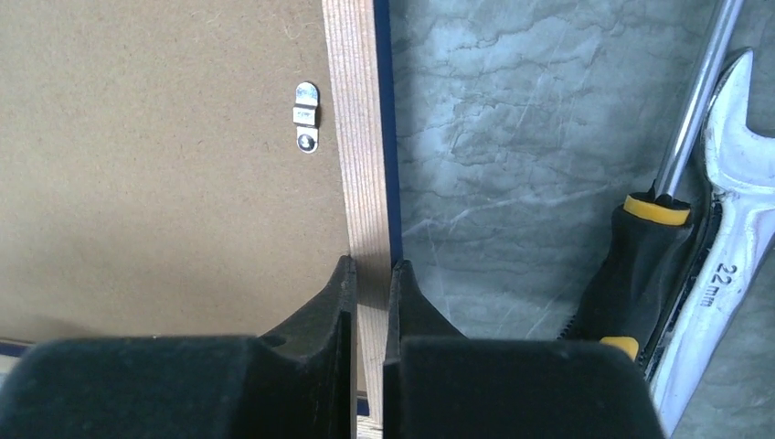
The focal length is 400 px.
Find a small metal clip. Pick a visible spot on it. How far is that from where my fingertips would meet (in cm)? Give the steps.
Where the fingertips would meet: pixel (379, 267), depth: about 14.9 cm
Small metal clip: pixel (308, 100), depth: about 13.4 cm
Forward = object depth - fingertip depth = 13.4 - 14.9 = -1.5 cm
Right of the fingertips: about -2.3 cm
Down from the fingertips: about -5.8 cm
Total distance = sqrt(forward^2 + right^2 + down^2) = sqrt((-1.5)^2 + (-2.3)^2 + (-5.8)^2) = 6.4 cm
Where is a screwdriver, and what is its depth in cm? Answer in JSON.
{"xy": [625, 296], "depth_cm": 12.2}
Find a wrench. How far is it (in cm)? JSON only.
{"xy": [738, 150], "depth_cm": 10.9}
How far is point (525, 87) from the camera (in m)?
0.122
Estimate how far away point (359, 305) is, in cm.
9.7
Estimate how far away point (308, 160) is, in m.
0.143
